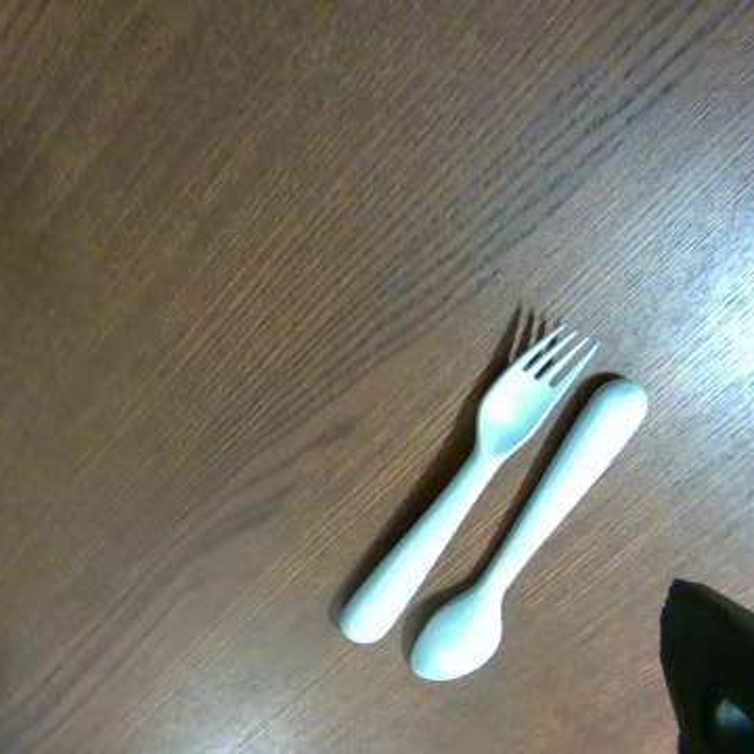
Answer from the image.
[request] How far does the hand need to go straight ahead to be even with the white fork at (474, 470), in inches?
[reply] 6.0 inches
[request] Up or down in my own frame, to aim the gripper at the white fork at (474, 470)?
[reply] down
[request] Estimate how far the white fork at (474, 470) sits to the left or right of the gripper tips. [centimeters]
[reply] 6.6 centimeters to the right
